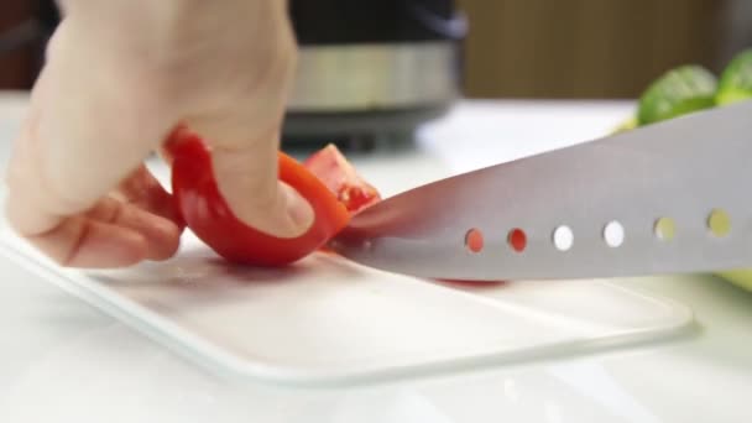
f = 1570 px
Can you measure the red bell pepper at 244,239 to point 610,162?
A. 14.7 cm
B. 8.9 cm
C. 3.2 cm
D. 5.3 cm
A. 14.7 cm
Now find how far point 533,272 is from point 670,212.
A. 1.0 cm
B. 3.3 cm
C. 6.2 cm
D. 1.8 cm
C. 6.2 cm
Work out how far point 533,272 is from the camera's viewpoint.
A. 59.8 cm
B. 111.7 cm
A. 59.8 cm
From where this photo was taken, how far away is the red bell pepper at 244,239?
A. 5.9 cm
B. 61.8 cm
C. 12.9 cm
D. 28.2 cm
B. 61.8 cm
Depth reading at point 670,212?
A. 56.3 cm
B. 33.9 cm
C. 93.4 cm
A. 56.3 cm
What's the z-distance of point 610,162 from the camera?
A. 231.2 cm
B. 91.6 cm
C. 145.6 cm
D. 57.7 cm
D. 57.7 cm
